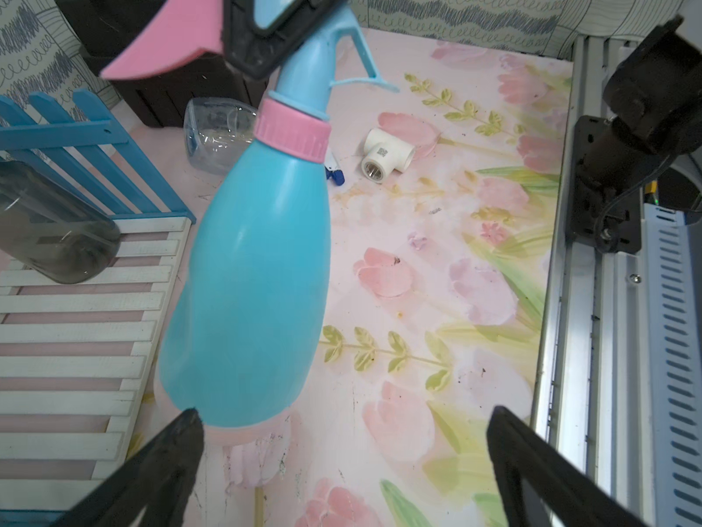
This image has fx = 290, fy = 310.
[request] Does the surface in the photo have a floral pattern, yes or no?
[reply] Yes
[request] When you look at this photo, can you tell me which of the two, the surface at [441, 239] or the surface at [428, 383], is positioned farther away from the camera that took it? Tell me briefly.
[reply] The surface at [441, 239], I'd say.
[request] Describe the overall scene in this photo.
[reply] A blue and pink spray bottle is in the foreground above a pale pink surface printed with flowers. A slatted white and blue piece stands on the left, with clear containers and a small white pipe fitting nearby. Metal rails and dark mechanical parts run along the right side.
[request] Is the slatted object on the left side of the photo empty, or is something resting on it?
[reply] A clear, greyish container is resting on it.
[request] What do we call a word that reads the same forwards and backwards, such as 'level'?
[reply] A word that reads the same in both directions is called a palindrome.
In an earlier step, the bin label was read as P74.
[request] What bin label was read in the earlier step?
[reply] The bin label was read as P74.
